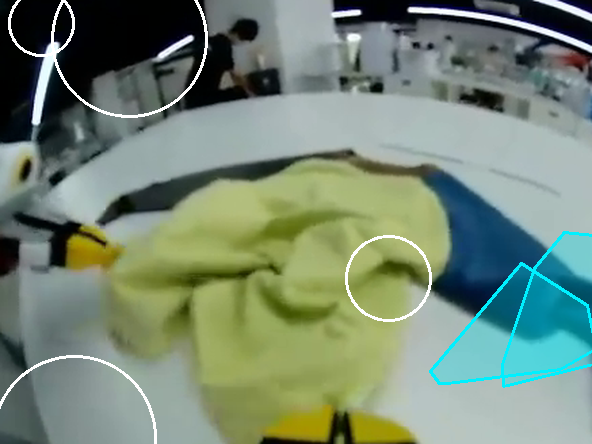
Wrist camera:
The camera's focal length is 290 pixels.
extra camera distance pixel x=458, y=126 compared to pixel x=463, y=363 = 0.429m
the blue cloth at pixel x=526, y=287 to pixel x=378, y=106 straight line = 0.758m
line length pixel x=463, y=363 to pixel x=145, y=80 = 6.634m
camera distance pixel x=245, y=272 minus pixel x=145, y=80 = -4.681m
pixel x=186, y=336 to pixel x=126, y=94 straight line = 6.315m
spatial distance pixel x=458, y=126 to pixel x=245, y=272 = 0.599m
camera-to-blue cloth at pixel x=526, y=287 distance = 0.150m
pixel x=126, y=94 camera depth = 4.681m
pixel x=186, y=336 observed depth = 0.192m
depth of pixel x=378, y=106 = 0.790m
